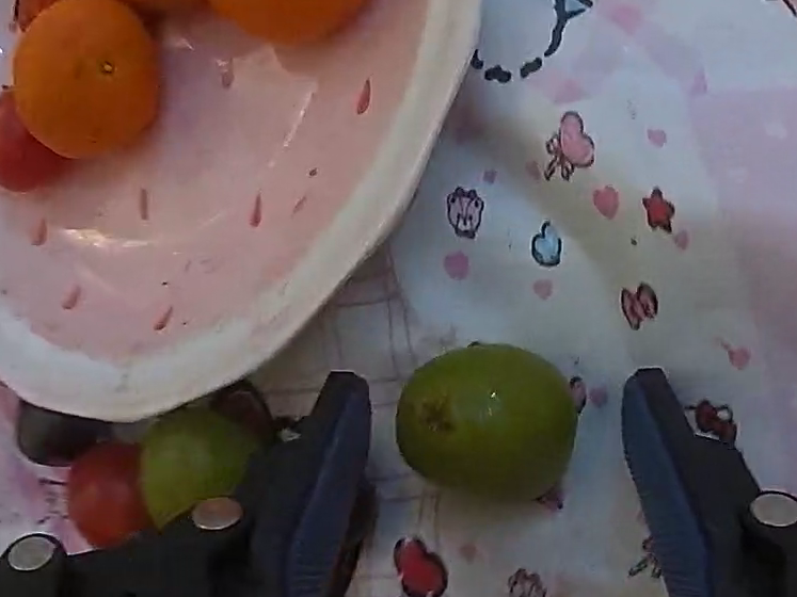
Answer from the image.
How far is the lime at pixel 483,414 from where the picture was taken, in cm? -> 11 centimetres or so.
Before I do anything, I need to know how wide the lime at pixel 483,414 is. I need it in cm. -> I'd estimate 3 centimetres.
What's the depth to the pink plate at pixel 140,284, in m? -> The pink plate at pixel 140,284 sits about 0.16 metres away.
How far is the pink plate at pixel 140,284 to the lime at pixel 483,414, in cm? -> Around 10 centimetres.
